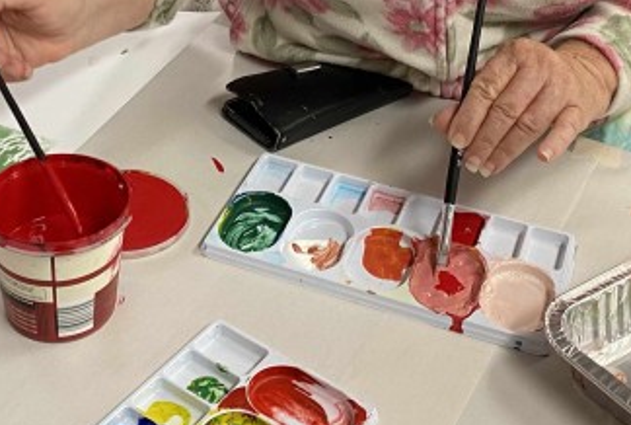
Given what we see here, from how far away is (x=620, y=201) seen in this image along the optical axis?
87cm

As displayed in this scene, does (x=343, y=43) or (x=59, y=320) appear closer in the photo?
(x=59, y=320)

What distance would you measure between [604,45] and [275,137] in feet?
0.84

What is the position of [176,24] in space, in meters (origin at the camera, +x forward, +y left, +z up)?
(1.04, 0.12, 0.17)

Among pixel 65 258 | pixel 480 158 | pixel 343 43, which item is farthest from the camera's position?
pixel 343 43

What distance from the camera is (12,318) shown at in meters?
0.74

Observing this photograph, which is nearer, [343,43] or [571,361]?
[571,361]

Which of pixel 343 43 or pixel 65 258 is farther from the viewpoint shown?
pixel 343 43

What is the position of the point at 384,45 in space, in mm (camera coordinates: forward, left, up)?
(951, -56, 135)

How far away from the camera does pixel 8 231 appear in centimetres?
73

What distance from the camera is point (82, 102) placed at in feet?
3.11

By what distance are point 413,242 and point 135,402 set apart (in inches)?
9.0

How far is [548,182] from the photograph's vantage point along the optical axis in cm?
89

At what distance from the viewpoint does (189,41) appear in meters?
1.02

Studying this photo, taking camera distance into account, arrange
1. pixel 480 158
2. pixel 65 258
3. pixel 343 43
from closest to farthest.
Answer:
pixel 65 258 < pixel 480 158 < pixel 343 43

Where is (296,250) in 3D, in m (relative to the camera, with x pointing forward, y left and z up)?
(0.80, 0.01, -0.03)

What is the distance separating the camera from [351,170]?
89 centimetres

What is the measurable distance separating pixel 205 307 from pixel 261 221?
0.30ft

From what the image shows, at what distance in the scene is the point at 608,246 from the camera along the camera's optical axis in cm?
83

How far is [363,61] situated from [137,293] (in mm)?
319

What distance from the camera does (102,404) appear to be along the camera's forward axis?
696mm

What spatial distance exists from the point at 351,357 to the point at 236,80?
31 centimetres

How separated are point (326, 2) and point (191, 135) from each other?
0.16 meters
